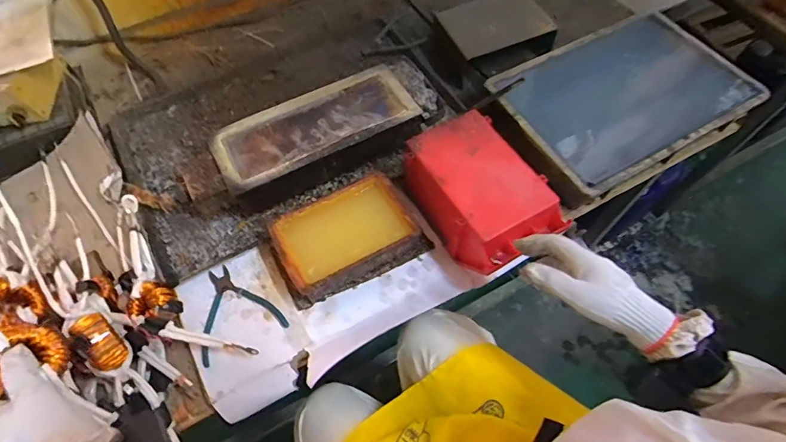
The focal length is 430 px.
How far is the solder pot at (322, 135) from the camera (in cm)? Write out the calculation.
Edges: (221, 177), (410, 94)
Real size parallel to the image plane ~ 36.0 cm
Size in pixels = sqrt((410 - 221)**2 + (177 - 94)**2) = 206 px
Distance from the camera = focal length * real size / size in pixels = 430 * 36.0 / 206 = 75.1 cm
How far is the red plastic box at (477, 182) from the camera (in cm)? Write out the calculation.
Edges: (432, 127), (519, 256)
Real size parallel to the image plane ~ 24.3 cm
Size in pixels = sqrt((519 - 432)**2 + (256 - 127)**2) = 156 px
Distance from the camera = focal length * real size / size in pixels = 430 * 24.3 / 156 = 67.0 cm
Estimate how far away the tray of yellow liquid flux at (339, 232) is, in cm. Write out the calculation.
Edges: (281, 267), (407, 208)
Real size parallel to the image plane ~ 21.7 cm
Size in pixels = sqrt((407 - 281)**2 + (267 - 208)**2) = 139 px
Distance from the camera = focal length * real size / size in pixels = 430 * 21.7 / 139 = 67.1 cm
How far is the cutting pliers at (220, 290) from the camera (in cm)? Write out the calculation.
Edges: (209, 270), (209, 366)
Real size parallel to the image plane ~ 14.5 cm
Size in pixels = 366 - 270 = 96 px
Distance from the camera = focal length * real size / size in pixels = 430 * 14.5 / 96 = 64.9 cm
